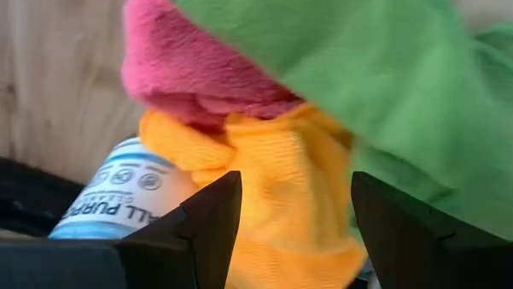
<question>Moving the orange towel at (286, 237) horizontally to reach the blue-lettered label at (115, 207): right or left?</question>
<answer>left</answer>
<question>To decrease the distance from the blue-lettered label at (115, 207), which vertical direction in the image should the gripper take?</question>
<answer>down</answer>
